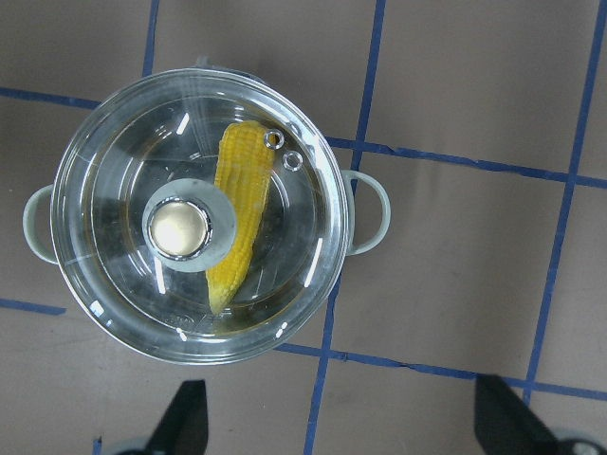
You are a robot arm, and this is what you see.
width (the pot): 24.1 centimeters
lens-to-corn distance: 39.1 centimeters
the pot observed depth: 30.4 centimeters
